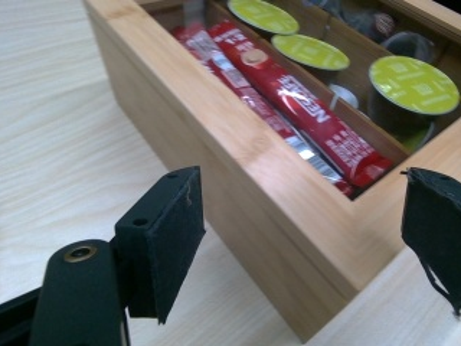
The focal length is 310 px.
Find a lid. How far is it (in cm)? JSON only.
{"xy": [414, 85], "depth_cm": 17.9}
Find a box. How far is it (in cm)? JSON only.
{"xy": [313, 241], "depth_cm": 10.8}
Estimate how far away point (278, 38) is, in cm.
21.1
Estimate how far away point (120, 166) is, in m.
0.219
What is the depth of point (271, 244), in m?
0.136
